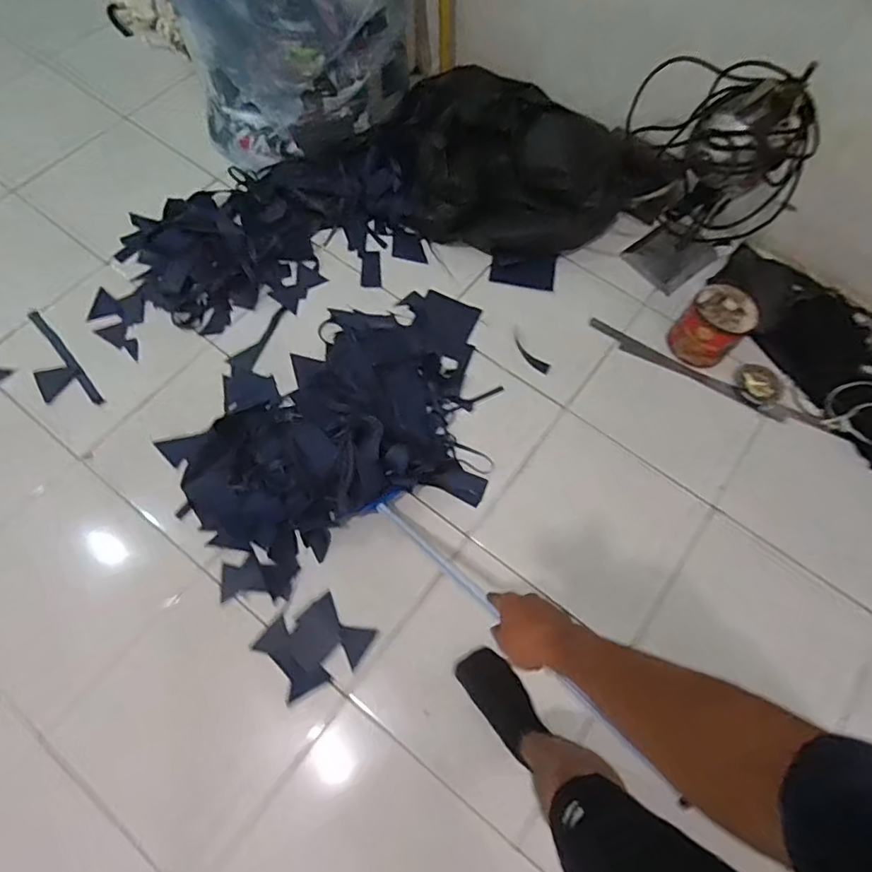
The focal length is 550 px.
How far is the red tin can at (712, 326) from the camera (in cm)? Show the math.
Endpoints: (744, 292), (677, 359)
Actual size ≈ 23.2 cm
Apparent size = √((744 - 677)² + (359 - 292)²) = 95 px
Depth = focal length · actual size / apparent size = 550 · 23.2 / 95 = 134.3 cm
